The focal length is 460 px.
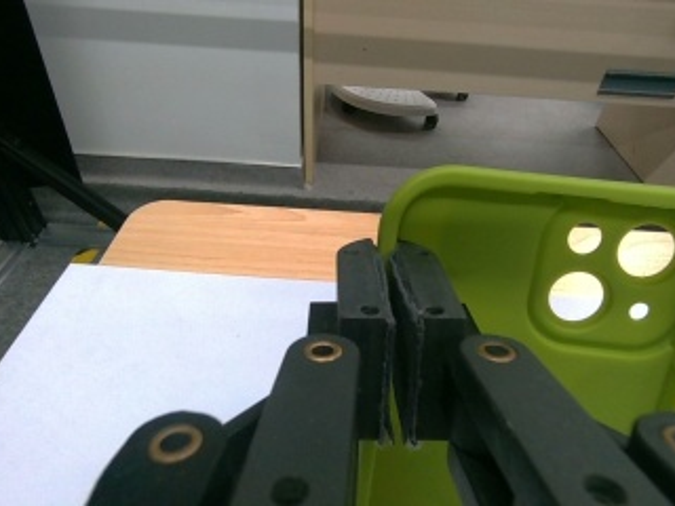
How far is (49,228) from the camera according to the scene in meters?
1.270

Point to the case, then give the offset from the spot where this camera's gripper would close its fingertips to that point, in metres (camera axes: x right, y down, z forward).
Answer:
(522, 306), offset (0.044, 0.008, 0.019)

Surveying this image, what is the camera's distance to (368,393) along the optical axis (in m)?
0.083

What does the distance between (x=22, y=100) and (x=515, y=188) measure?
126.1 centimetres

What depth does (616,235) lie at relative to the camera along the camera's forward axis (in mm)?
120

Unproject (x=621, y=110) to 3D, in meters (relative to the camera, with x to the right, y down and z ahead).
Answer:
(1.086, -0.546, 1.739)

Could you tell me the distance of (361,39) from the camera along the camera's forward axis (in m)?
1.197

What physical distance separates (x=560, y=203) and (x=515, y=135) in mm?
1860

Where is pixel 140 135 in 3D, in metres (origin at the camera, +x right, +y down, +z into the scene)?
(-0.593, -0.352, 1.370)

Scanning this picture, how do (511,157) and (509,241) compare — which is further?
(511,157)

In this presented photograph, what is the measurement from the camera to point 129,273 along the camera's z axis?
0.268m

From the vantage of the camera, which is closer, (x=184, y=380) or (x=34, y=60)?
(x=184, y=380)

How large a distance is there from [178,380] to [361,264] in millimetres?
153

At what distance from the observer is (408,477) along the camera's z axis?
14.1 centimetres

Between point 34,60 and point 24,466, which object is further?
point 34,60

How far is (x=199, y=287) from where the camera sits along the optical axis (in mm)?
262

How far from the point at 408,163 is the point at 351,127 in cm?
32.0

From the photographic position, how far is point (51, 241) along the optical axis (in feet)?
4.058
